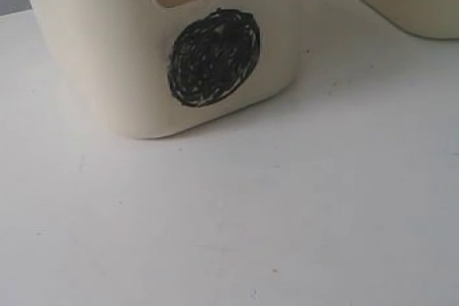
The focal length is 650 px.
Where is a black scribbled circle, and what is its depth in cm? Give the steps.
Position in the image: (215, 52)
Edge pixels: (169, 81), (258, 34)
Span in pixels = sqrt((258 - 169)**2 + (81 - 34)**2) = 101 px
True span ~ 6.8 cm
Depth = focal length * true span / span in pixels = 650 * 6.8 / 101 = 43.8 cm
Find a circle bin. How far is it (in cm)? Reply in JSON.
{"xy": [166, 48], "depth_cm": 41.3}
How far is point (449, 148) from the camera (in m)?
0.41
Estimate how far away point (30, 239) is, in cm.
40.6
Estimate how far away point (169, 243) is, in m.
0.38
